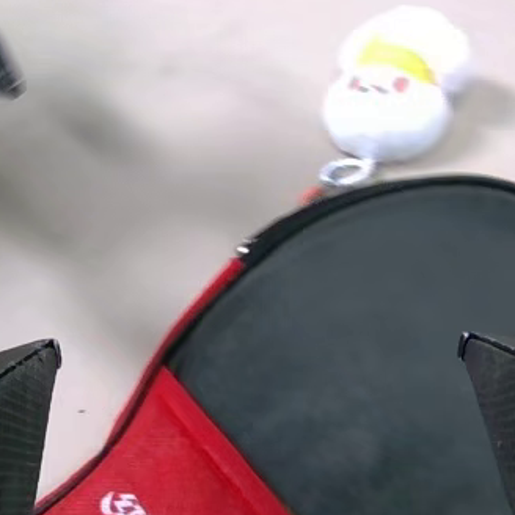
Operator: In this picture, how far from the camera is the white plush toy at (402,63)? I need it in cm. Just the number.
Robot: 27.8
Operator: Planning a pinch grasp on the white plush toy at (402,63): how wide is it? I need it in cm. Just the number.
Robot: 5.6
